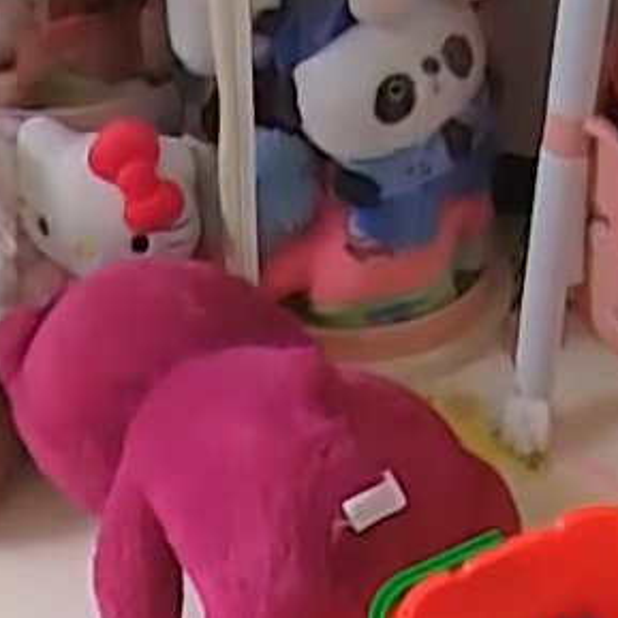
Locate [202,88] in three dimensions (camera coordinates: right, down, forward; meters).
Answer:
(-0.089, -0.183, 1.097)

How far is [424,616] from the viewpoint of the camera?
27.19 inches

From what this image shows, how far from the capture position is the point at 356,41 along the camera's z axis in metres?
0.903

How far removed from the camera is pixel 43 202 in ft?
3.431

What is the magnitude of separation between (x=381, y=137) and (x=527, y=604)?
358 millimetres

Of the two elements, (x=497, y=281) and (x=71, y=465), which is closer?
(x=71, y=465)

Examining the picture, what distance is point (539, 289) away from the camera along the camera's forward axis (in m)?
0.954

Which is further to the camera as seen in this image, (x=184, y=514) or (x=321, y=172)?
(x=321, y=172)

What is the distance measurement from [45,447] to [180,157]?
27.4cm

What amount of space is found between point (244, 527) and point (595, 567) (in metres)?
0.192

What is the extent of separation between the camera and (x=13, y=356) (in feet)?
3.034

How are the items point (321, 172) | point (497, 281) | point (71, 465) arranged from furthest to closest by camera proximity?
point (497, 281)
point (321, 172)
point (71, 465)

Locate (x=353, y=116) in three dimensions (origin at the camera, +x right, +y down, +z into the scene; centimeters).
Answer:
(3.1, -13.5, 93.2)

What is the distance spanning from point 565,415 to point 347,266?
20.4cm

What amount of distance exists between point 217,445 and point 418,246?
327mm

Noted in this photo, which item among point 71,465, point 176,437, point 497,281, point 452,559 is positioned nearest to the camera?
point 452,559

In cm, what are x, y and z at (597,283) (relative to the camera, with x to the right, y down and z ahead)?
(20.1, -1.8, 93.0)

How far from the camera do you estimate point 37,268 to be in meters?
1.100

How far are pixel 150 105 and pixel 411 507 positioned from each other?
537mm

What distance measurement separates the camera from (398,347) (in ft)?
3.435

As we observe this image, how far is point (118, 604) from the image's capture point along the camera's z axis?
787 mm

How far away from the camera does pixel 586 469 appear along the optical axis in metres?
0.978
